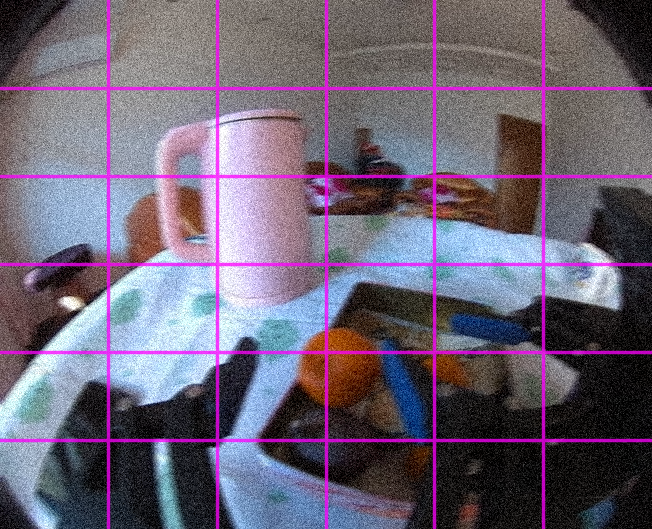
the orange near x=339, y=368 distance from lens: 4.8 inches
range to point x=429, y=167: 145.1 inches
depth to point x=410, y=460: 4.3 inches
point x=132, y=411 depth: 2.2 inches
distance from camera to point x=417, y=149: 144.4 inches
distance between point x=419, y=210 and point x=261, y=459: 92.5 inches
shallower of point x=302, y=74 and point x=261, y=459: point x=261, y=459
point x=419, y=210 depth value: 83.5 inches
